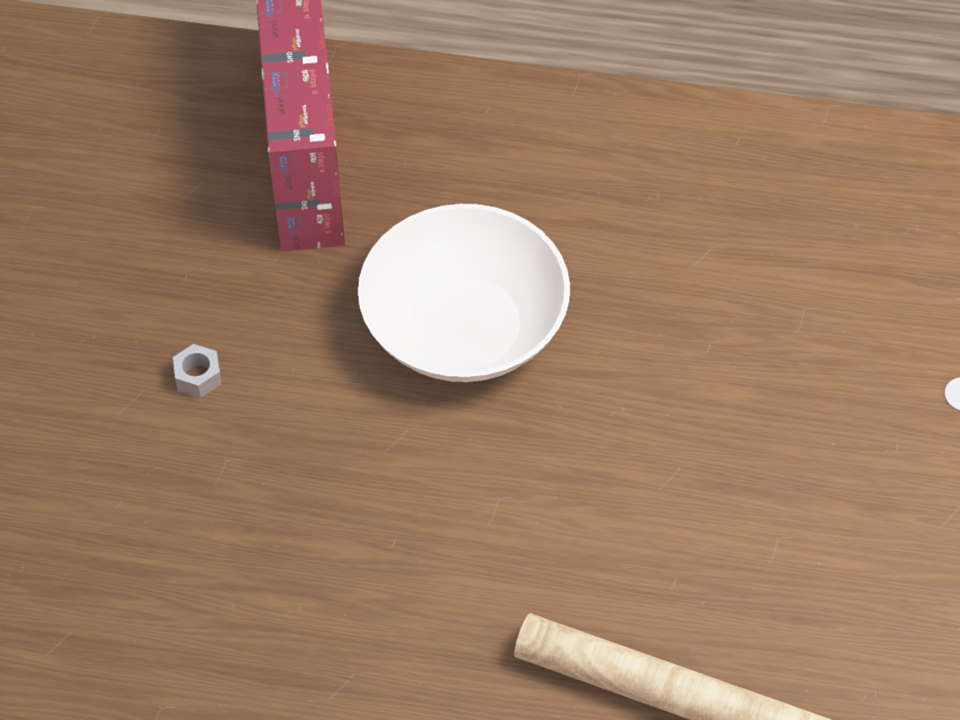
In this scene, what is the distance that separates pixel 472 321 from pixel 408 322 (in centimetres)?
3.8

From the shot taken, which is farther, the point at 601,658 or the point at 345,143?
the point at 345,143

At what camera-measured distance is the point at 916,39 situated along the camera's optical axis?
8.028ft

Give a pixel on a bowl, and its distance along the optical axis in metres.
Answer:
(464, 292), 1.478 metres

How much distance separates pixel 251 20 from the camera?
2470mm

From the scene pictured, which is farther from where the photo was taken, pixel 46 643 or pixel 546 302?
pixel 546 302

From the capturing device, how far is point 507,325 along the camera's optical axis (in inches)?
57.63

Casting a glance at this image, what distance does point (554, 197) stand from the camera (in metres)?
1.522

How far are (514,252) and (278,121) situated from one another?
162 mm

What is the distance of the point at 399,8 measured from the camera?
2.477 metres

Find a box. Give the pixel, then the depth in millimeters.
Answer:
(300, 124), 1429 millimeters

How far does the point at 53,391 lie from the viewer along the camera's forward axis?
1446mm

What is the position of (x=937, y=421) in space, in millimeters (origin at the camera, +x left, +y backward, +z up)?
(-266, -1428, -36)

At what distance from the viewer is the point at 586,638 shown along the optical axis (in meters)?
1.325

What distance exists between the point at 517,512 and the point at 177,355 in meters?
0.223

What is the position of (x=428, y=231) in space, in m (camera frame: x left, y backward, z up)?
(0.031, -1.473, 0.077)

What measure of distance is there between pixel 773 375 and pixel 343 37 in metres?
1.107

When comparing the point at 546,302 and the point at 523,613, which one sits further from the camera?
the point at 546,302

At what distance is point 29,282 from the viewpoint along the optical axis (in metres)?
1.490
